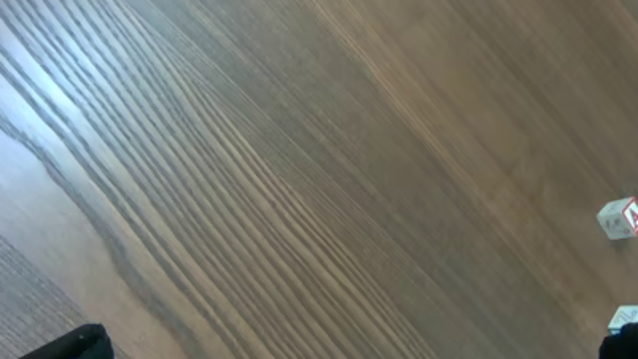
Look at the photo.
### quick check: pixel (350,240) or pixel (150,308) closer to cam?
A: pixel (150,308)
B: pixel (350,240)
A

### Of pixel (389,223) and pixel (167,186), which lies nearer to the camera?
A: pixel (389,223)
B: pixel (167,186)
B

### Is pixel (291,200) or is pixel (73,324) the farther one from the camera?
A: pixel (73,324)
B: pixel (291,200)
B

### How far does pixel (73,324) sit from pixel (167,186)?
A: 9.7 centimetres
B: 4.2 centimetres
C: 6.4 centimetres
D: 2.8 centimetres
A

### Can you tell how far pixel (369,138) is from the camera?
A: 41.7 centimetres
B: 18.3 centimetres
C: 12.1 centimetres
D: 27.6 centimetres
A

